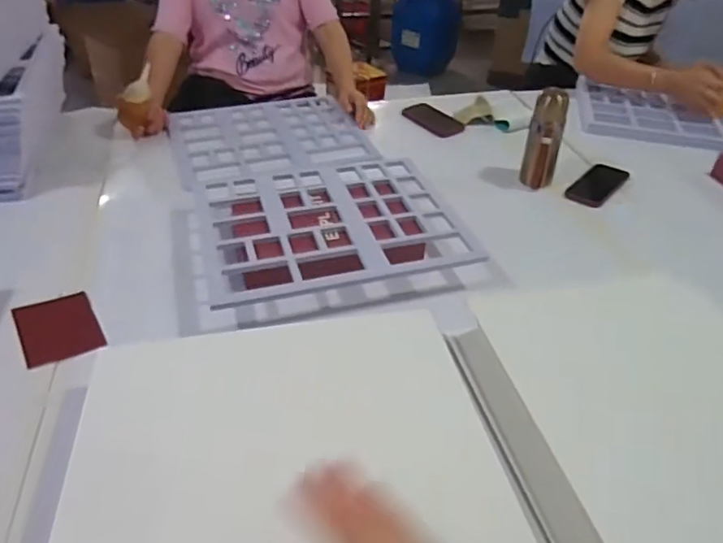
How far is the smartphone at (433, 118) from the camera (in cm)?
137.6
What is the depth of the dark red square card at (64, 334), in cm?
79.2
